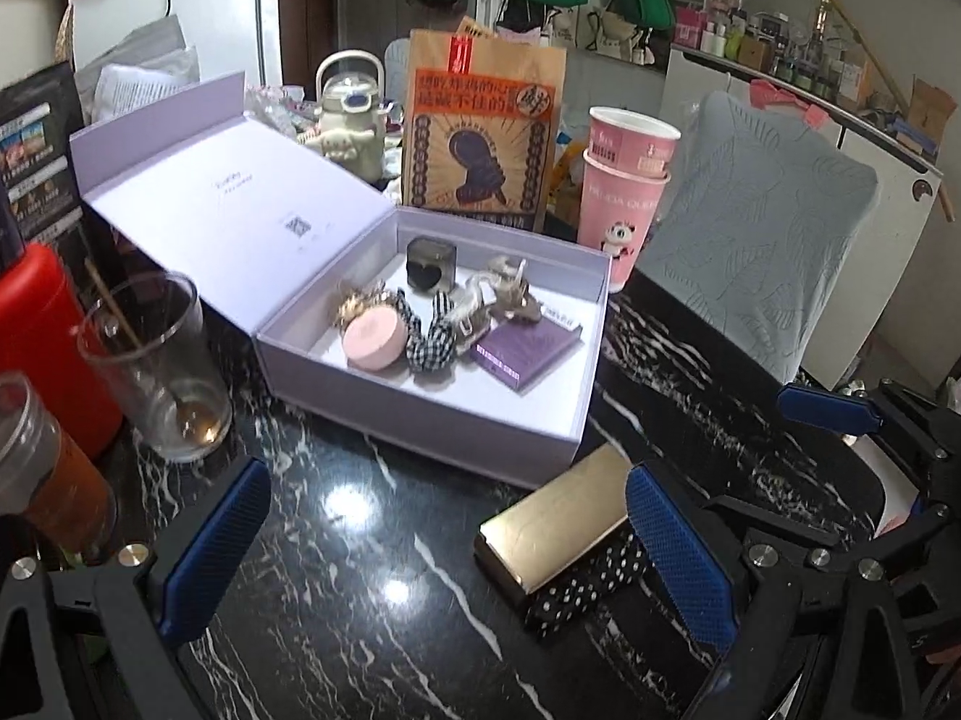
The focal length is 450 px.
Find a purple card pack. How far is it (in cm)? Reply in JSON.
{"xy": [516, 351], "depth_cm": 34.0}
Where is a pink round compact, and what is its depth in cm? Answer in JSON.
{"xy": [375, 338], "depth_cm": 32.3}
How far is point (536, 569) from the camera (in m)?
0.194
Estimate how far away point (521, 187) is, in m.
0.437
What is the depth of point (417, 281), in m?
0.411
